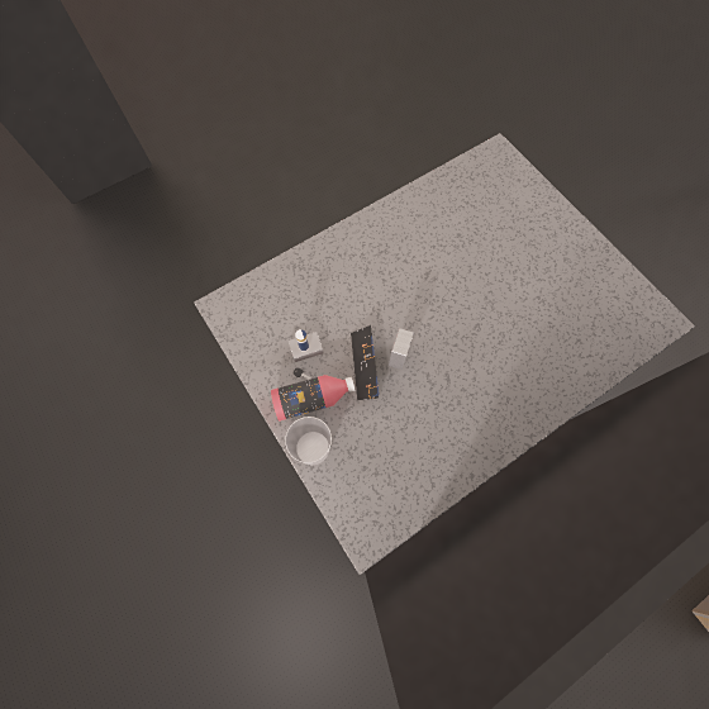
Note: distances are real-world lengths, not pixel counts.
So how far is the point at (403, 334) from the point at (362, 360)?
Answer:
Around 11 centimetres
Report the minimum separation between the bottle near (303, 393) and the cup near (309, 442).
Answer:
Around 3 centimetres
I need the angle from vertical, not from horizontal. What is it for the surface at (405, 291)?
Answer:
Around 90°
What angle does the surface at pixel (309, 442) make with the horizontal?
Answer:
Around 1°
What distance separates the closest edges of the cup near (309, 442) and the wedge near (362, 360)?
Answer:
Around 10 centimetres
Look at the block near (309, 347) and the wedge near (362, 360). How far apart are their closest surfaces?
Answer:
Around 6 centimetres
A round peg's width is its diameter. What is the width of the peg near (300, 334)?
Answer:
Around 2 centimetres
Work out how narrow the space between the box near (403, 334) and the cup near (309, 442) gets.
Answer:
Around 20 centimetres
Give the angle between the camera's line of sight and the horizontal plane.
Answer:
Around 70°
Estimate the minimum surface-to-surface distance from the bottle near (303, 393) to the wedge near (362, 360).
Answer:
Around 2 centimetres
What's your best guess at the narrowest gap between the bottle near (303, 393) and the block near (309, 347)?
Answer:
Around 6 centimetres
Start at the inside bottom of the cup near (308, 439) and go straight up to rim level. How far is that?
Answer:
Around 10 centimetres
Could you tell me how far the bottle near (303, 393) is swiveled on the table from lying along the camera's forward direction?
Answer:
Around 73°
